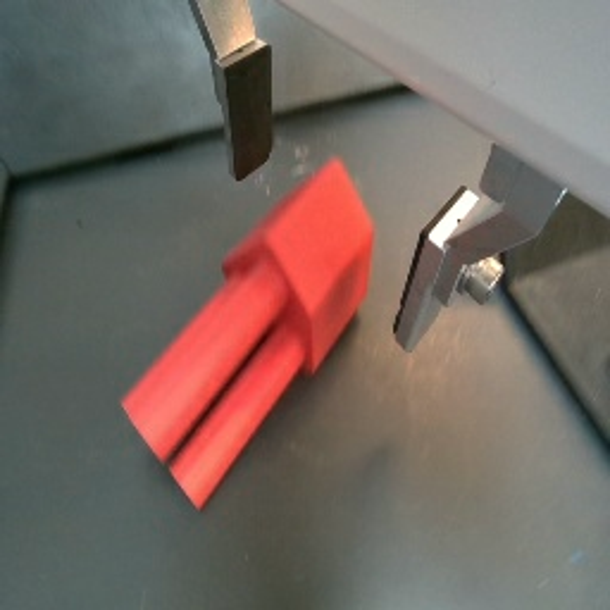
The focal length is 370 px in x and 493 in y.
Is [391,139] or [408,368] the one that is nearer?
[408,368]

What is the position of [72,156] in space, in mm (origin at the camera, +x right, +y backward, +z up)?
(-143, -234, 72)

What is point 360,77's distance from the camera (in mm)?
264

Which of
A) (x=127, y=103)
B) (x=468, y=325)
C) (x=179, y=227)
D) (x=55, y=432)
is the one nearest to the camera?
(x=55, y=432)

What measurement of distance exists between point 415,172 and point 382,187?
0.99 inches

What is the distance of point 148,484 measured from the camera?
0.469 ft

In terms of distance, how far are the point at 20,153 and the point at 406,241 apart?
23.7 centimetres

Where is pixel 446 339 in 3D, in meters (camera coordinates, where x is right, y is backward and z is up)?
(0.069, -0.174, -0.011)

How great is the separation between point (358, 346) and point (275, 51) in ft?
0.558

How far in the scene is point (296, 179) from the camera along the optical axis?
233 millimetres

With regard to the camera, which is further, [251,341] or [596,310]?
[596,310]

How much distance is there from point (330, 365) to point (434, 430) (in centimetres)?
4.8

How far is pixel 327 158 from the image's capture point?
0.244 metres

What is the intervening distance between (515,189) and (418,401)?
0.092 m

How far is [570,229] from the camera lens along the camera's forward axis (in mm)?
184

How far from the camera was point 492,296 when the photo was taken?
186mm

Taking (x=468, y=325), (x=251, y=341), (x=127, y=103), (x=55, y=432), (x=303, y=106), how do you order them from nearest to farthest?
(x=251, y=341) → (x=55, y=432) → (x=468, y=325) → (x=127, y=103) → (x=303, y=106)

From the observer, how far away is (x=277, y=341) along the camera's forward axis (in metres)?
0.148

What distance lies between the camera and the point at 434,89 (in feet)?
0.202

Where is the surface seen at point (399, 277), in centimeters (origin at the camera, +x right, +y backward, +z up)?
(5.2, -19.3, 1.2)

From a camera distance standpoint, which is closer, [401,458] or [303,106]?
[401,458]

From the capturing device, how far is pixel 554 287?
0.179m

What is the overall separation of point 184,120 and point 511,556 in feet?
0.805
